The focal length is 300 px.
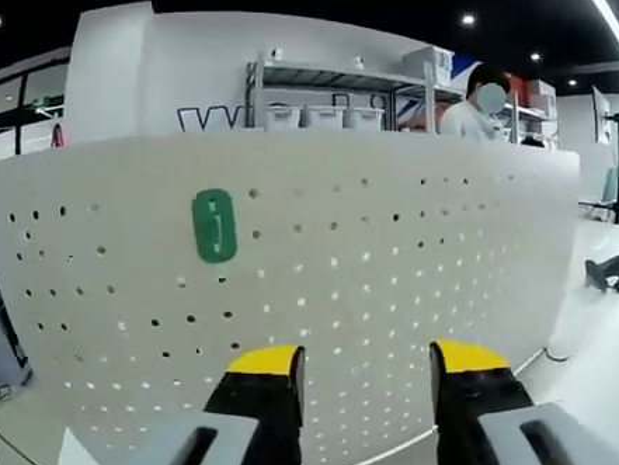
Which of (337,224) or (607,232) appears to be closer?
(337,224)

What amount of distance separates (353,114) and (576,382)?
2.13 metres

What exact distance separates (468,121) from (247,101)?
1.80 m

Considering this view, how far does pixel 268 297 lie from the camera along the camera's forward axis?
196 millimetres

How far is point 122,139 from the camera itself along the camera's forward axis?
144 millimetres

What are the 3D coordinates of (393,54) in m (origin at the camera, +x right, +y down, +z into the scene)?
(0.860, -1.947, 2.726)

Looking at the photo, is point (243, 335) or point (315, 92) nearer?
point (243, 335)

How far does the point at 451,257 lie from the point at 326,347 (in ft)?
0.45

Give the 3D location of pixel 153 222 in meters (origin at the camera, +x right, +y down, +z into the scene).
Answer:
(-0.095, -0.004, 0.162)

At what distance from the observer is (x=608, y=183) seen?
1.15 meters

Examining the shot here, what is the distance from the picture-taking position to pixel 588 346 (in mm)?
357

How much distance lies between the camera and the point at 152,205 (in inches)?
6.28

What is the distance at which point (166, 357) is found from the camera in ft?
0.59

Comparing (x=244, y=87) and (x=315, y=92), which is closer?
(x=244, y=87)

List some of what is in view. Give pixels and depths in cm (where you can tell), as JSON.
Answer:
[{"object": "white perforated mounting plate", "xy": [368, 243], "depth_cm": 21.3}, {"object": "person", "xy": [472, 110]}]

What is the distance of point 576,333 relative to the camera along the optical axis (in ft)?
1.34

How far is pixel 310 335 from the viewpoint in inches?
8.42

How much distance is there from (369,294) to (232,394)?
16.2cm
